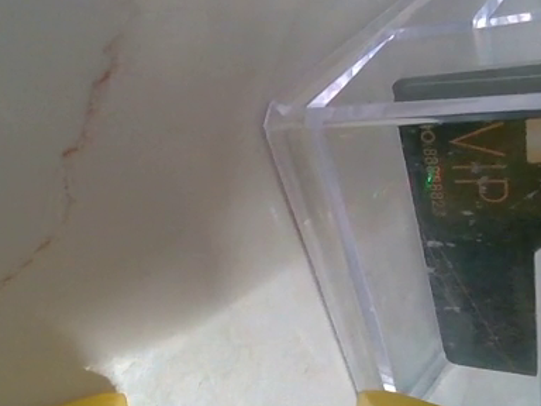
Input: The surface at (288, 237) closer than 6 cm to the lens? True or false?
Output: false
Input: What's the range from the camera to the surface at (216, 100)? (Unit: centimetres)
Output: 9 cm
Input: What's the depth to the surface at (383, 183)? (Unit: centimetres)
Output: 12 cm
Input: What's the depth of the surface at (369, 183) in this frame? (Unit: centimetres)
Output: 12 cm
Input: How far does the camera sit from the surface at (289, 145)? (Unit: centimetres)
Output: 10 cm
